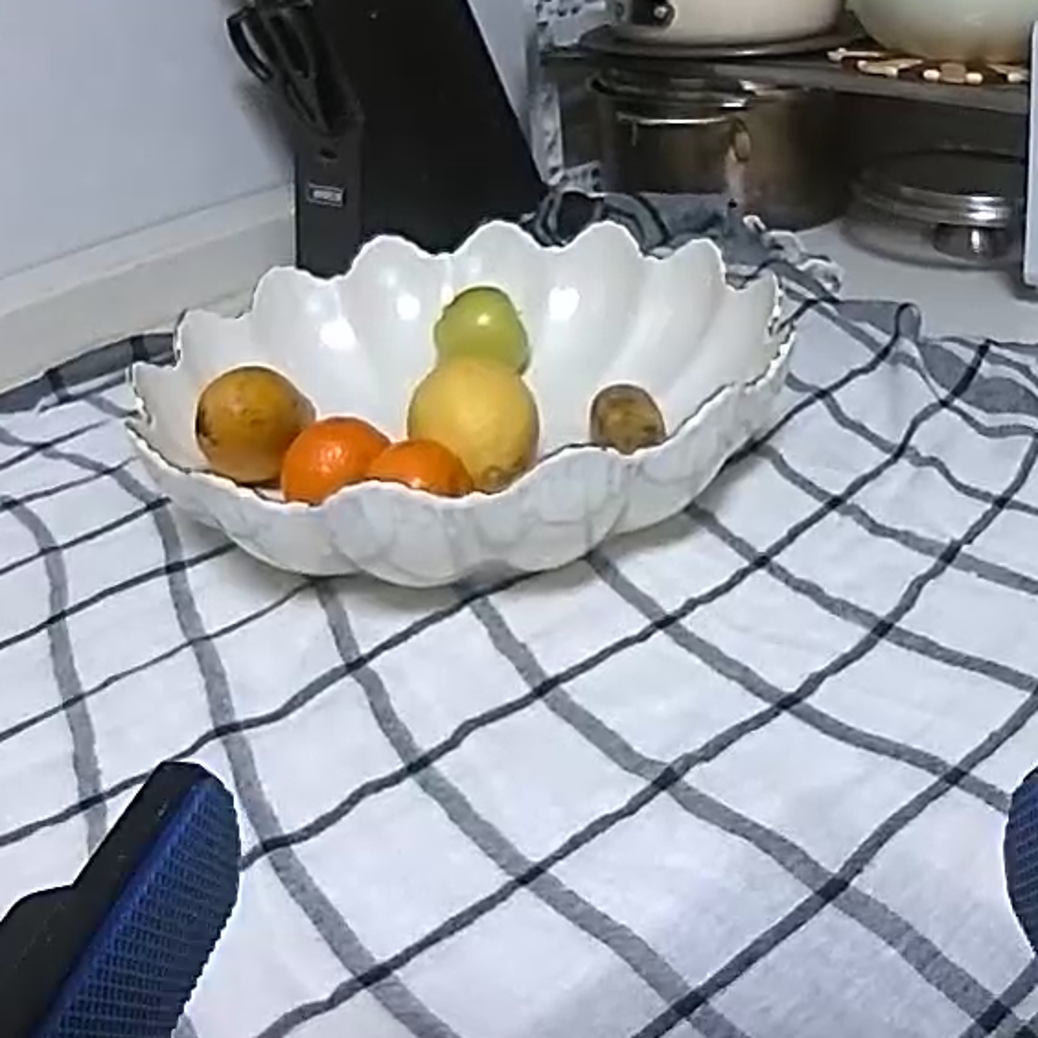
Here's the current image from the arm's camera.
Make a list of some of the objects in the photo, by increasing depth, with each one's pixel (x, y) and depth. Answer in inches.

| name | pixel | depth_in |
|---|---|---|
| orange fruit | [429, 466] | 16.4 |
| orange fruit | [328, 455] | 16.8 |
| yellow pear | [481, 411] | 17.5 |
| green apple | [481, 322] | 21.6 |
| white scalloped bowl | [597, 310] | 22.8 |

